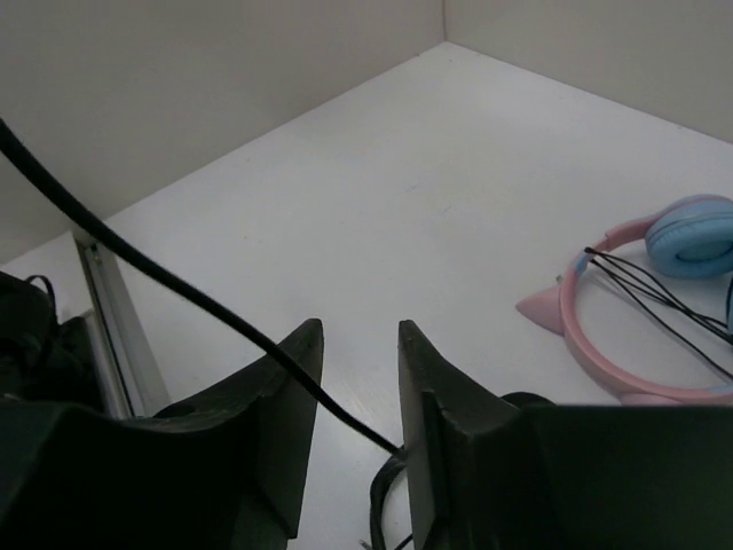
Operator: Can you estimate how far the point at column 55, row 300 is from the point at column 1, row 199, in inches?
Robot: About 6.2 inches.
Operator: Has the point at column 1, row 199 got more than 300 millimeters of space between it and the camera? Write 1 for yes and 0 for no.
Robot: 1
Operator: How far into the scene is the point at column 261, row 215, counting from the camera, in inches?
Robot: 24.2 inches.
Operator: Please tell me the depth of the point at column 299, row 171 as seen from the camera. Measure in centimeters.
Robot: Approximately 66.8 centimeters.
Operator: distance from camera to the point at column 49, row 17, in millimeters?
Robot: About 513 millimeters.
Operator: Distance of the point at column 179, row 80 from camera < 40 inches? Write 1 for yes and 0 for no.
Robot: 1
